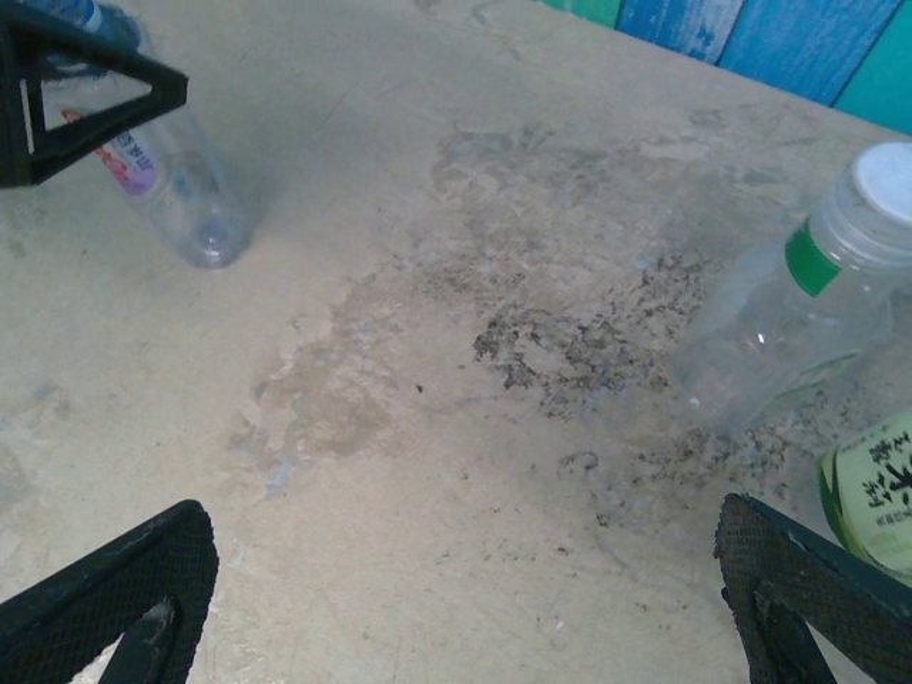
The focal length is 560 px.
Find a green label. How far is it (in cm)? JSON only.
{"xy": [812, 270], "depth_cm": 20.6}
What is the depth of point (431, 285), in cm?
35.9
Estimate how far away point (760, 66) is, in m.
0.449
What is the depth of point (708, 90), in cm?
43.8
